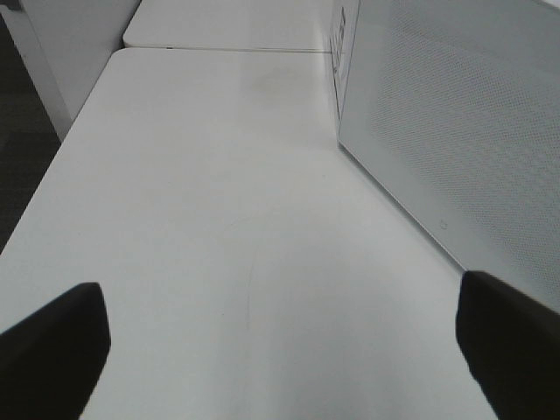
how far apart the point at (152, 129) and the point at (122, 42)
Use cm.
about 25.6 centimetres

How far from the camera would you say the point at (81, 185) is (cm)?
about 49.6 centimetres

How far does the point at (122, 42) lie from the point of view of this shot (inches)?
about 28.8 inches

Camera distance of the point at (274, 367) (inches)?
about 14.1 inches

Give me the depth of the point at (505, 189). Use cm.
about 34.3 centimetres

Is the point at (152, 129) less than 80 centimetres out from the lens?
yes

